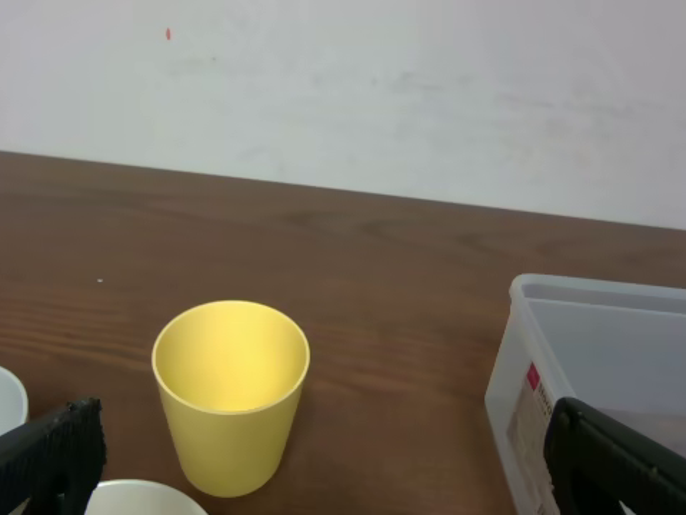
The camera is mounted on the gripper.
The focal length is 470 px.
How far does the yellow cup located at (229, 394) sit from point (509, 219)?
approx. 45.0 cm
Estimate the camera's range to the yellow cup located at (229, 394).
approx. 27.4 cm
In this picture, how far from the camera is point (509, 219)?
approx. 60.2 cm
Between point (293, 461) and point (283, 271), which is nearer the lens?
point (293, 461)
